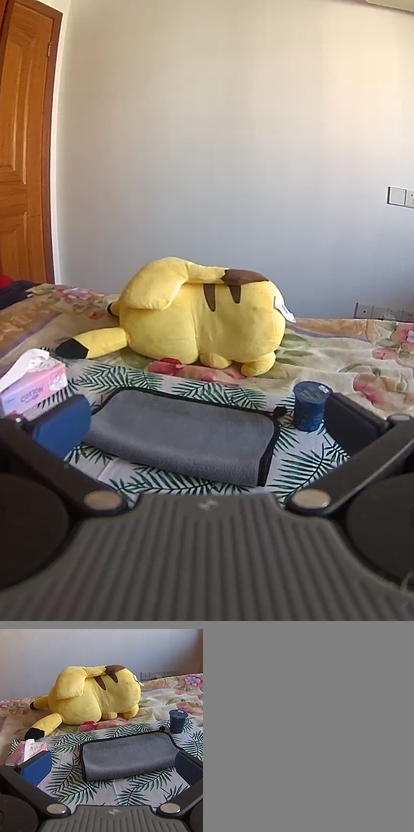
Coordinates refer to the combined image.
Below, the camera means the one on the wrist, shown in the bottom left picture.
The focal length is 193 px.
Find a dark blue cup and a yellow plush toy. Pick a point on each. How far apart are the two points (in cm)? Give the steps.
Dark blue cup: at (177, 721), depth: about 62.2 cm
Yellow plush toy: at (92, 697), depth: about 74.2 cm
Difference across the image: about 31.0 cm
Depth difference = 74.2 - 62.2 = 12.0 cm
Distance = sqrt(difference across the image^2 + depth difference^2) = sqrt(31.0^2 + 12.0^2) = 33.2 cm
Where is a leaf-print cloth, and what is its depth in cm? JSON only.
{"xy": [72, 777], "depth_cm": 47.2}
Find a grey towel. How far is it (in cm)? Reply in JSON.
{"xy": [128, 754], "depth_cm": 53.8}
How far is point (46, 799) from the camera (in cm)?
6.5
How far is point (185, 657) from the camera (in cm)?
184.2
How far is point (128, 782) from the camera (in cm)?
45.5
